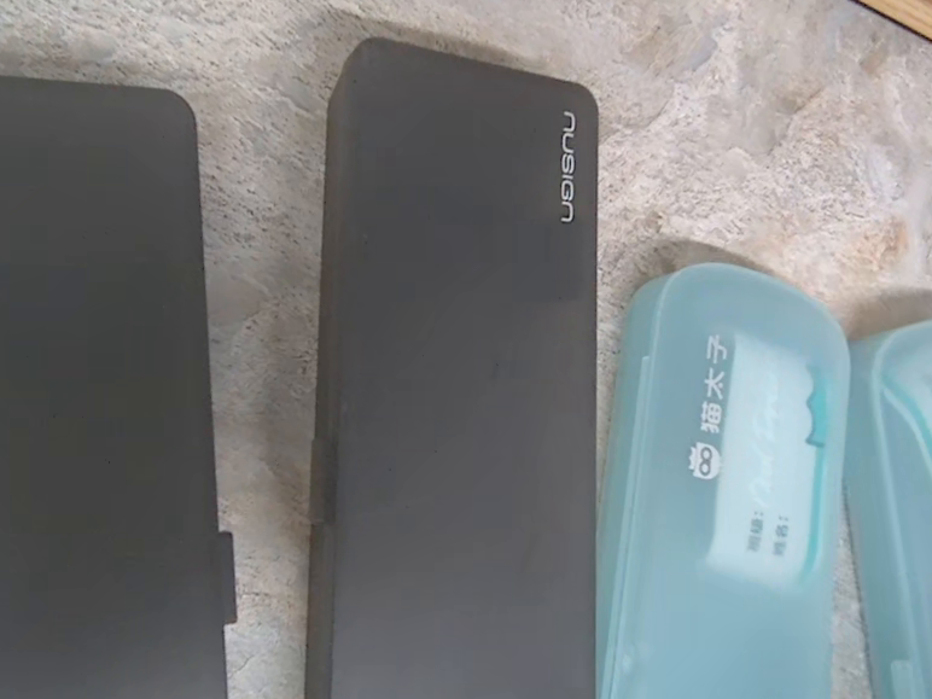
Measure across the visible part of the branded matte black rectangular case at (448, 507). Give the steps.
Real size ≈ 7.0 cm
Edge pixels: (310, 507), (594, 509)
Size in pixels = √((594 - 310)² + (509 - 507)²) = 284 px
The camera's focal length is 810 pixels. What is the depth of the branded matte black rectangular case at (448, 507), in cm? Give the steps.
Depth = focal length × real size / size in pixels = 810 × 7.0 / 284 = 20.0 cm
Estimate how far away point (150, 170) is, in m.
0.166
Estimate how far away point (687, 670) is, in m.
0.218
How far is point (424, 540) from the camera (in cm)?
18.6
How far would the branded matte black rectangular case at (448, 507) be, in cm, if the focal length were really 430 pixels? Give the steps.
Depth = focal length × real size / size in pixels = 430 × 7.0 / 284 = 10.6 cm
